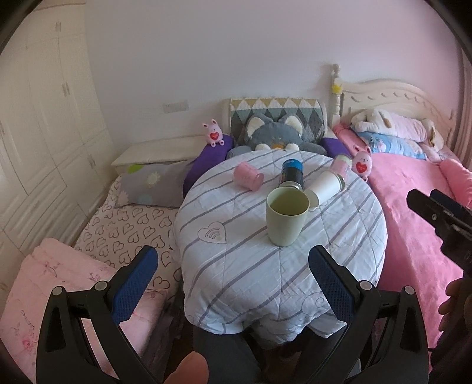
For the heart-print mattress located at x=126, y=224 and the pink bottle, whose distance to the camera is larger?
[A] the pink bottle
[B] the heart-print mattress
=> B
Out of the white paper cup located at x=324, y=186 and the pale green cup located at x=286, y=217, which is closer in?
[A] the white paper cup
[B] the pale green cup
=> B
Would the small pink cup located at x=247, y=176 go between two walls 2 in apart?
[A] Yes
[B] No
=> B
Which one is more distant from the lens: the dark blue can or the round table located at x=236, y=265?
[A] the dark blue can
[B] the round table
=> A
